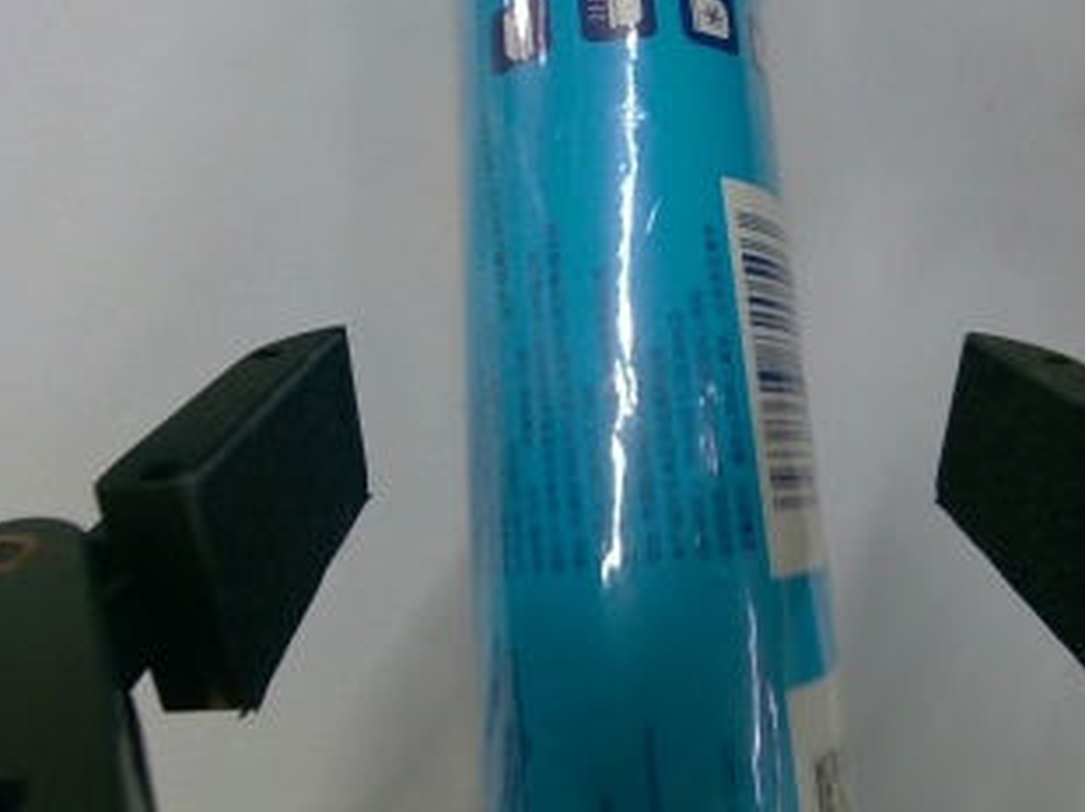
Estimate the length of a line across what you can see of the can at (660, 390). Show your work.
Physical size ≈ 5.3 cm
Opposite edges: (470, 401), (802, 383)
Size in the image = √((802 - 470)² + (401 - 383)²) = 332 px
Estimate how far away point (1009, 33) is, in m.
0.19
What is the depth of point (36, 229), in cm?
17.2
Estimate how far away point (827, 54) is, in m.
0.18
